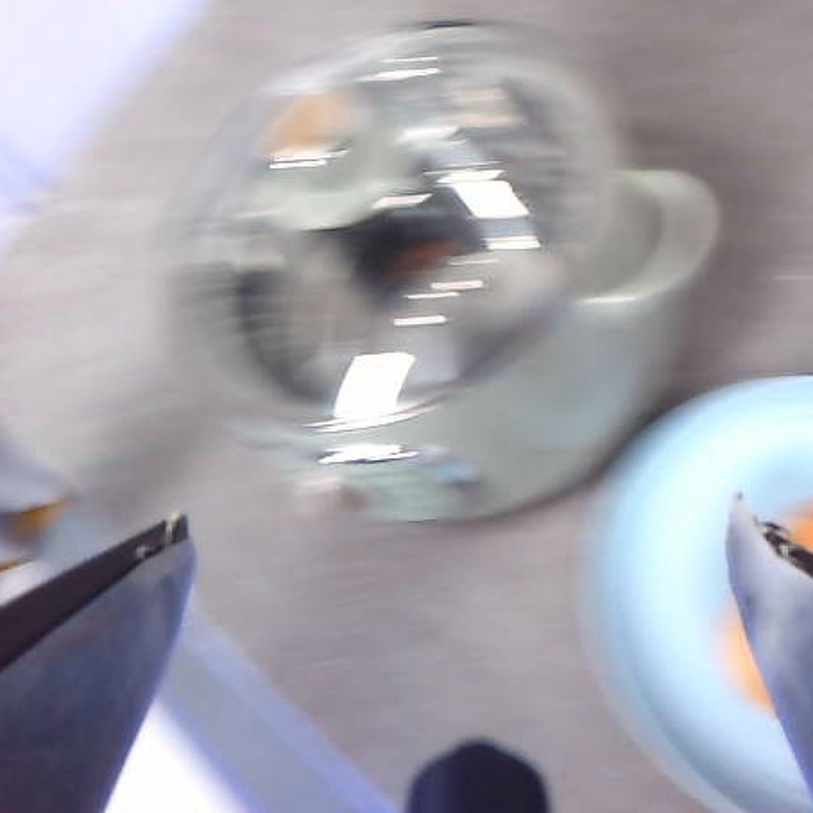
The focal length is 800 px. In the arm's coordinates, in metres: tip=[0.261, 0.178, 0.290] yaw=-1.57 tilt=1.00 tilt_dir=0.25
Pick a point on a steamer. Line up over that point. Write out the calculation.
Steamer: at (414, 258)
Spot straight below the gripper: (684, 774)
Offset right in the picture: about -0.118 m
Offset up in the picture: about 0.287 m
Picture right, in the arm's axes = (cos(yaw), sin(yaw)) = (cos(-1.57), sin(-1.57)) = (0.001, -1.000)
Picture up, in the arm's axes = (-sin(yaw), cos(yaw)) = (1.000, 0.001)
Move = offset right * picture right + offset up * picture up = -0.118 * (0.001, -1.000) + 0.287 * (1.000, 0.001) = (0.287, 0.118) m
New position = tip + move = (0.261, 0.178) + (0.287, 0.118) = (0.548, 0.296) m
Length of the move = sqrt(0.287^2 + 0.118^2) = 0.310 m
Lined up to begin with (within 0.02 m)? 0.310 >= 0.02, so no
